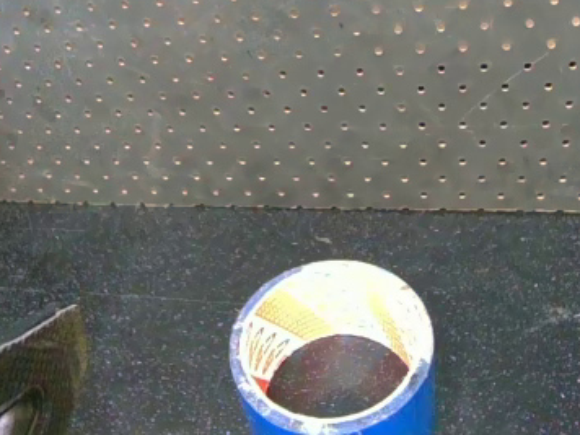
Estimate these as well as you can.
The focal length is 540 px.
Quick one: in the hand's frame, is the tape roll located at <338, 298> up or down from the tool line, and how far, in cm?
It's 12.3 cm down.

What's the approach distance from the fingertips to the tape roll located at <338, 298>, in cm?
12.9 cm.

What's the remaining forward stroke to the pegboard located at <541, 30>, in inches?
Around 9.1 in forward.

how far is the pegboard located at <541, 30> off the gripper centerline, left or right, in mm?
I'd say 113 mm right.

